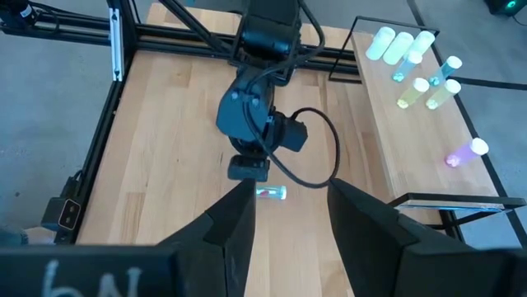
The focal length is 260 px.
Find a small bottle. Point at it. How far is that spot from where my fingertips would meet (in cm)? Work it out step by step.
Where the fingertips would meet: pixel (287, 190), depth ≈ 10.9 cm
Small bottle: pixel (420, 87), depth ≈ 46.1 cm
Forward = object depth - fingertip depth = 46.1 - 10.9 = 35.2 cm
Right of the fingertips ≈ 26.9 cm
Down from the fingertips ≈ -12.2 cm
Total distance = √(forward² + right² + down²) = √(35.2² + 26.9² + (-12.2)²) = 46.0 cm
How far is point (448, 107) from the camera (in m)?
0.528
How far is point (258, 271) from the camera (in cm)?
46.5
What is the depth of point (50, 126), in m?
1.394
